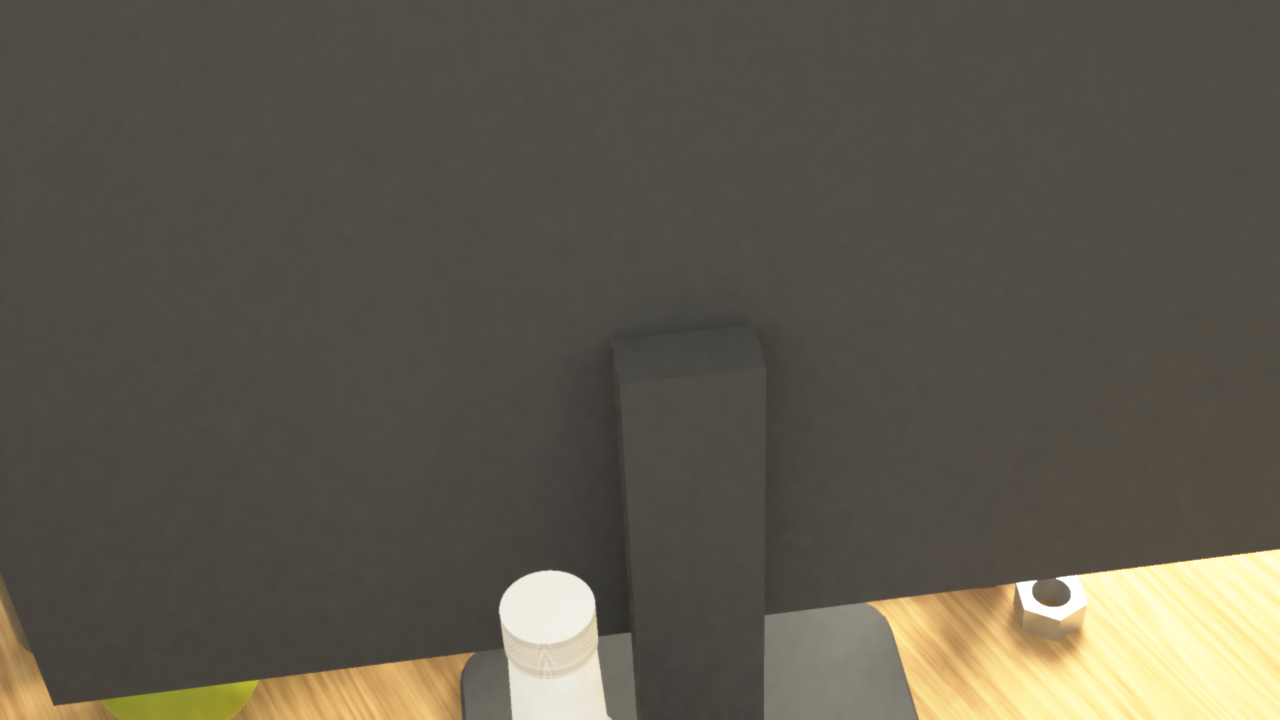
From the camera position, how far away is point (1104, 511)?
81.5 centimetres

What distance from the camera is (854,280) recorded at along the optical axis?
0.71 meters

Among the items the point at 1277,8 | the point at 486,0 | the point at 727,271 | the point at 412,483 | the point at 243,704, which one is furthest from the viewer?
the point at 243,704

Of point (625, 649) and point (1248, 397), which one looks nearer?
point (1248, 397)

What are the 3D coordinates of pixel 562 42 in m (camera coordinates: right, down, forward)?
(-0.026, -0.106, 0.624)

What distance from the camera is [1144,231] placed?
71.2 cm

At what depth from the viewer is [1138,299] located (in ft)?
2.41

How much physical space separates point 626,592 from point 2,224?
30.8 cm

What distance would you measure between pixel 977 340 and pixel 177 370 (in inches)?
12.13

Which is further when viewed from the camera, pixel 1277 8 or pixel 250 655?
pixel 250 655

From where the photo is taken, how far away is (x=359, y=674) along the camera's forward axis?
95.2cm

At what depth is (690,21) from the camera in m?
0.62

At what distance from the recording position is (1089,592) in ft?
3.19

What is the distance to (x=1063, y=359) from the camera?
29.57 inches

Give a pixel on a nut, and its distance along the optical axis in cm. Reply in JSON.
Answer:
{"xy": [1050, 617], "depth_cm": 94.0}

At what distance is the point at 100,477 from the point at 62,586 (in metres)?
0.07

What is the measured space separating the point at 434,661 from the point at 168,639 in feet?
0.64

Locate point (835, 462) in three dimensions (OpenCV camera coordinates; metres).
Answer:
(0.081, 0.042, 0.773)
